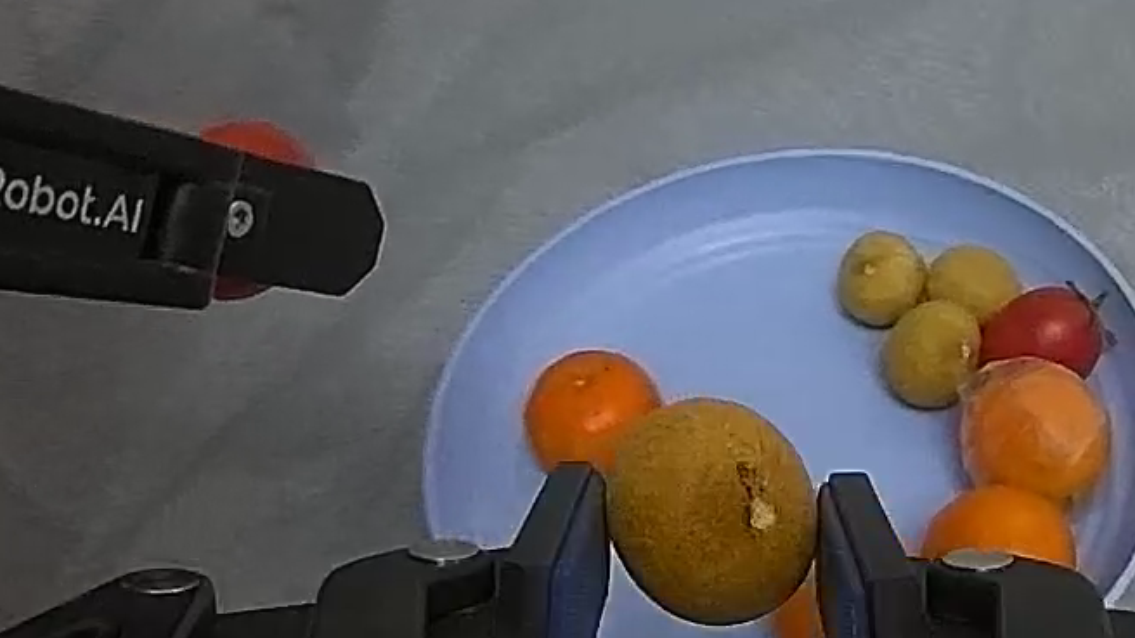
**Excluding the object nearer the left edge of the view, which one remains, the brown-green fruit at (711, 491) or the small red tomato at (1057, 328)?
1. the brown-green fruit
2. the small red tomato**
2.

**An arrow drawn on the photo from the brown-green fruit at (711, 491) to the small red tomato at (1057, 328) points which way horizontally, left or right?
1. left
2. right**
2.

**Of the brown-green fruit at (711, 491) and the orange at (586, 397), is the orange at (586, 397) the one that isn't nearer the camera?
1. yes
2. no**
1.

**Leaving out the nearer of the brown-green fruit at (711, 491) and the small red tomato at (1057, 328) to the camera, is the brown-green fruit at (711, 491) the one left?
1. yes
2. no**
2.

